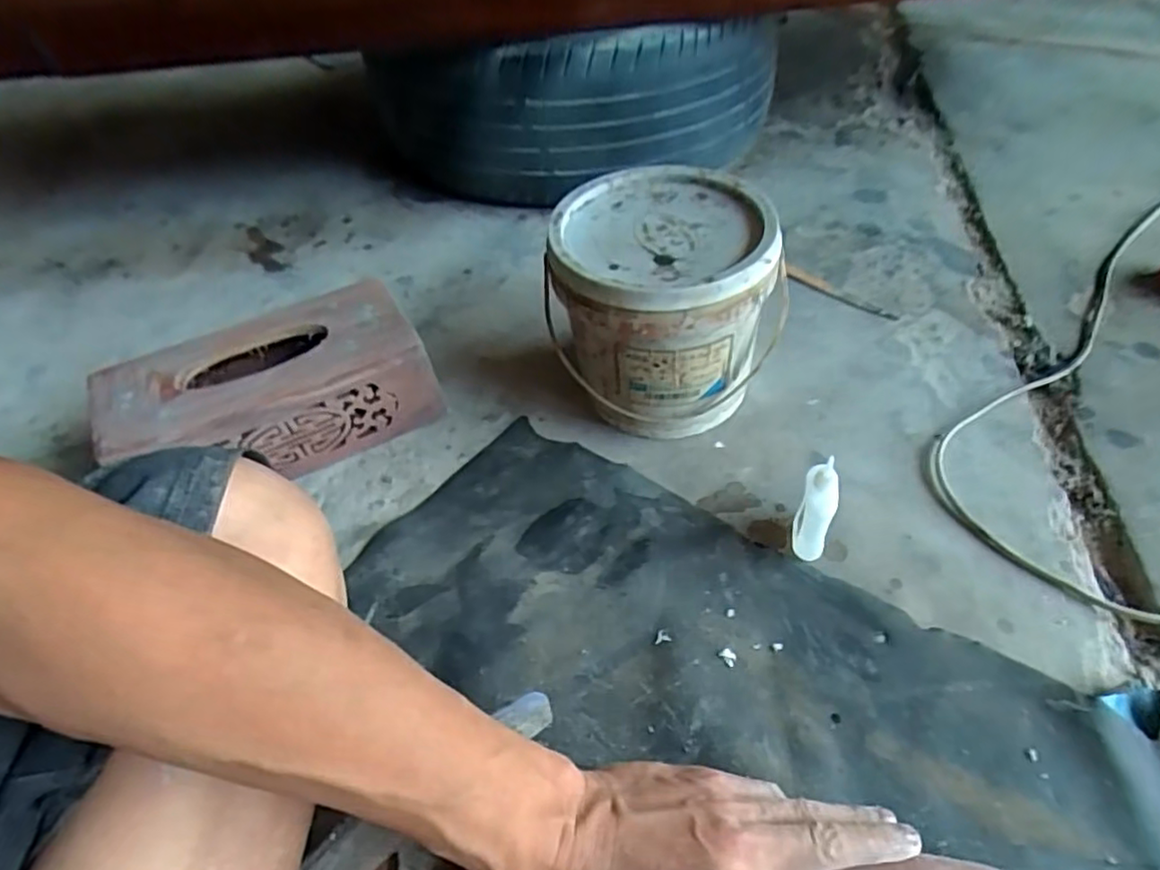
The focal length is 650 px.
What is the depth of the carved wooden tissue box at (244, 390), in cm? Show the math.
Edge pixels: (95, 460), (423, 345)
Actual size ≈ 32.7 cm
Size in the image = √((423 − 95)² + (460 − 345)²) = 348 px
Distance from the camera = focal length × actual size ÷ size in the image = 650 × 32.7 ÷ 348 = 61.1 cm
